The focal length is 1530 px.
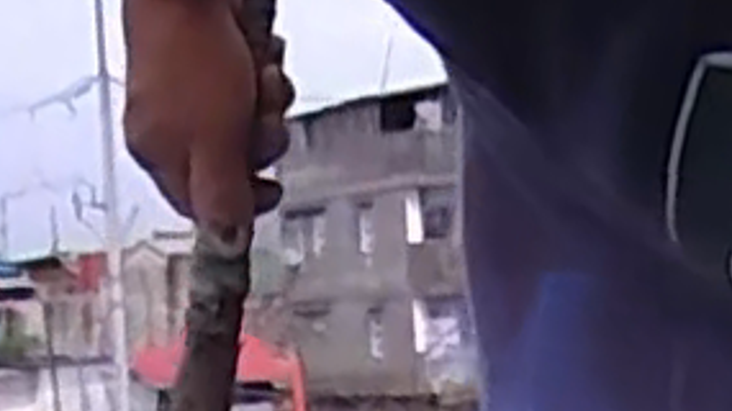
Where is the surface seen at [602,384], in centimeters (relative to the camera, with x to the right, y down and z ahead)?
(10.4, 7.9, 69.2)

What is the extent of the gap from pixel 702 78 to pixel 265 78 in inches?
18.09

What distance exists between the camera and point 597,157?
1.035 ft

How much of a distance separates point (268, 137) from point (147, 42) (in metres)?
0.077

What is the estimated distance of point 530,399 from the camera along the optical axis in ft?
2.582

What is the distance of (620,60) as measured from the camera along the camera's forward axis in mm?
278

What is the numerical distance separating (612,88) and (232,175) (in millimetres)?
426

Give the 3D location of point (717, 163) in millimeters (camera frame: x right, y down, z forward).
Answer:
(63, -8, 283)

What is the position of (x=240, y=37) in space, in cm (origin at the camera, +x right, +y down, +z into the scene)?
(-5.7, -7.7, 69.9)

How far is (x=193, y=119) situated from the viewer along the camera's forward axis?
2.260 feet

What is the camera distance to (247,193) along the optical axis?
27.83 inches

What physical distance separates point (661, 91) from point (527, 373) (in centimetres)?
51.0

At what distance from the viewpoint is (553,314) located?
0.721m

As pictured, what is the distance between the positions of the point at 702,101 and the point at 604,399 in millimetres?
438

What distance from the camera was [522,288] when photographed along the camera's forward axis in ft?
2.494

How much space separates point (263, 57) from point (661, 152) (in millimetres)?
438

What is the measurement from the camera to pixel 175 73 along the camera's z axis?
68.3 centimetres

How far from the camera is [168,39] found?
679 millimetres
